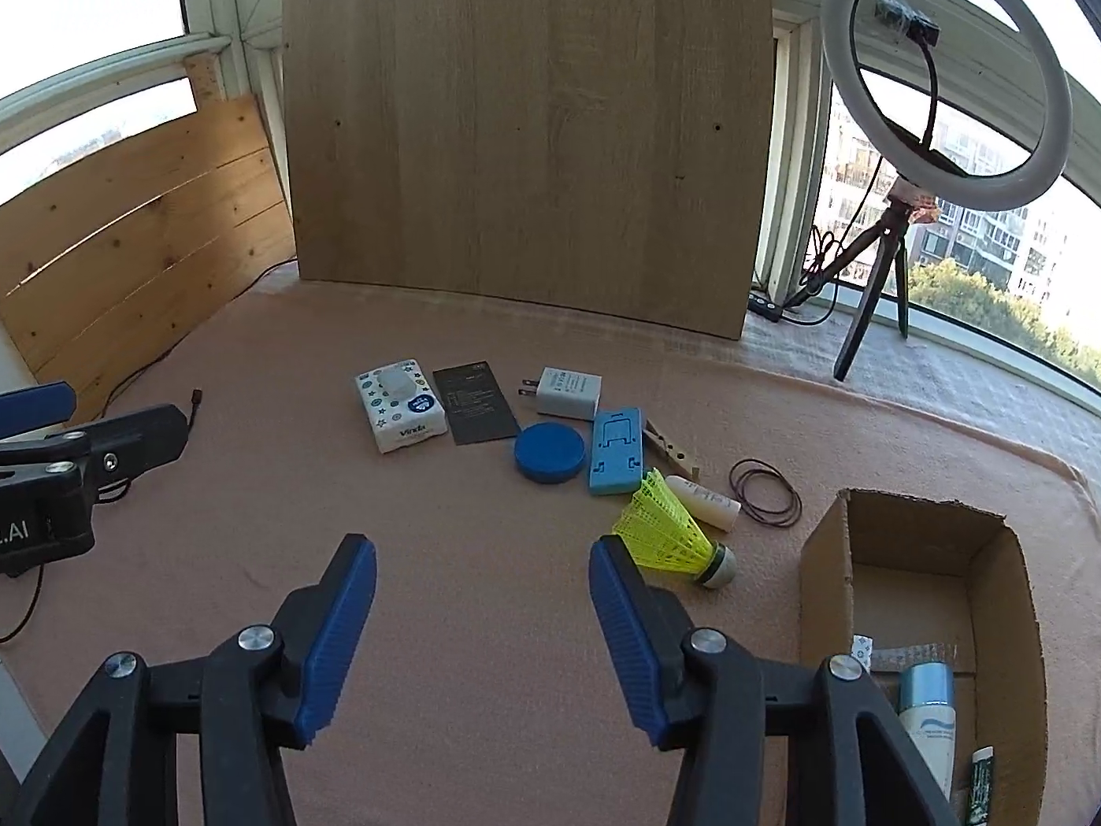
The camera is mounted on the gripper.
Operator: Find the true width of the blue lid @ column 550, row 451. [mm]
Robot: 51 mm
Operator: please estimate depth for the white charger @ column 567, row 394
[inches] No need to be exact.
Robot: 14 in
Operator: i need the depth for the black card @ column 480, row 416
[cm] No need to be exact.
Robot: 38 cm
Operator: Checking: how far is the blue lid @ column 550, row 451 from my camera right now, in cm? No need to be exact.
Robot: 34 cm
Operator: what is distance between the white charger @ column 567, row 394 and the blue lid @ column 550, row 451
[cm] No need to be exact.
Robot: 5 cm
